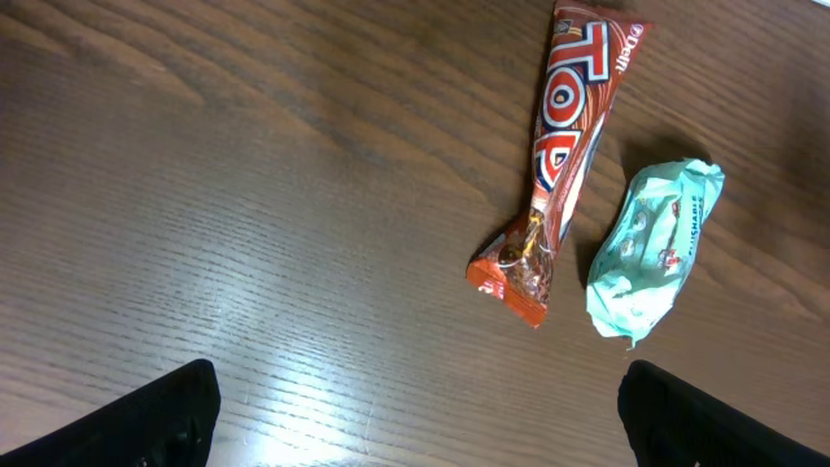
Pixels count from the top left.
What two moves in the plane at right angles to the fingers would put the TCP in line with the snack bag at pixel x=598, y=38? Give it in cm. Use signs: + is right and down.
[9.2, -6.8]
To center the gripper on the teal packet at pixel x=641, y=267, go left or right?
right
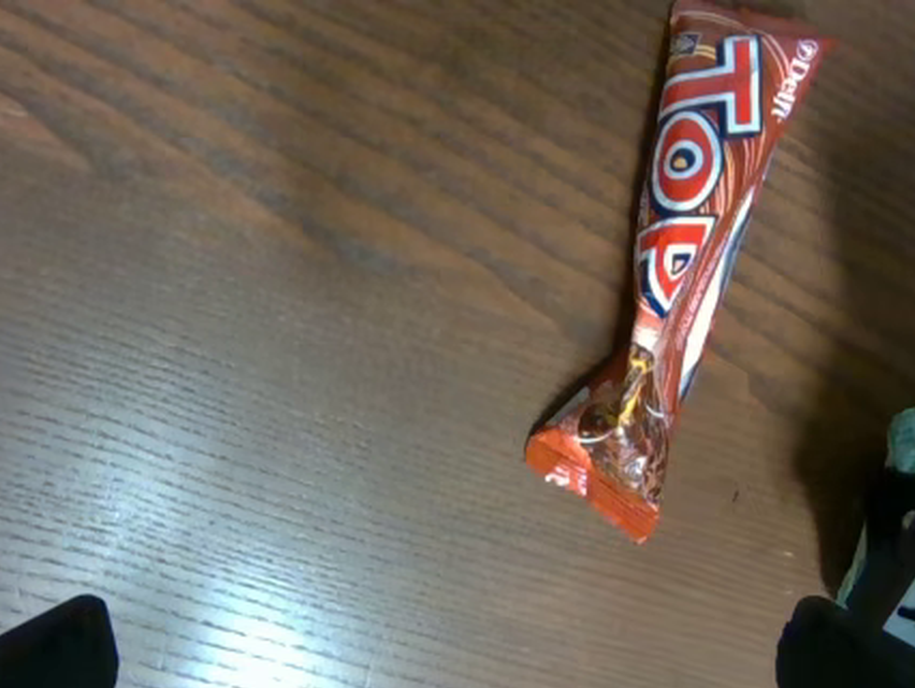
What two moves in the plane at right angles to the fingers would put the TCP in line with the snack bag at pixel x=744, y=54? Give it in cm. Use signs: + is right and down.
[9.3, -7.1]
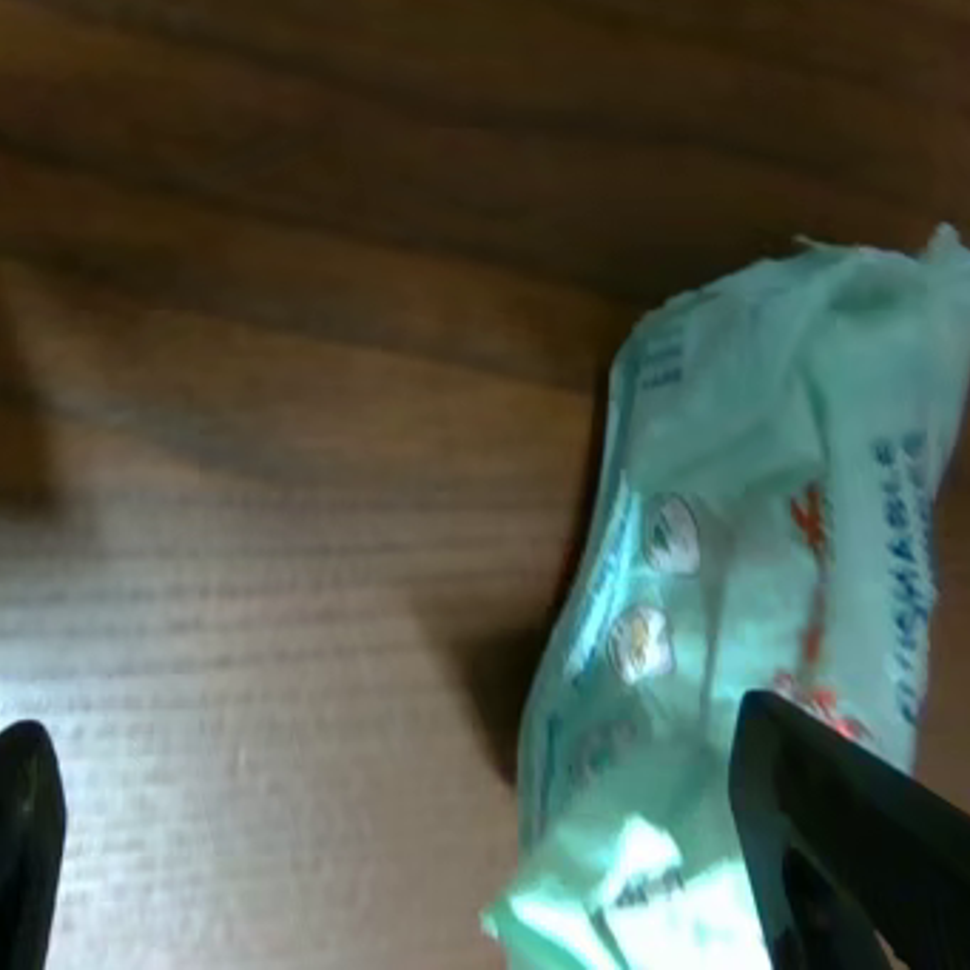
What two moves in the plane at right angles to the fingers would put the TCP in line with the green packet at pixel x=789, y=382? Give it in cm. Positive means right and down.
[5.0, -3.3]
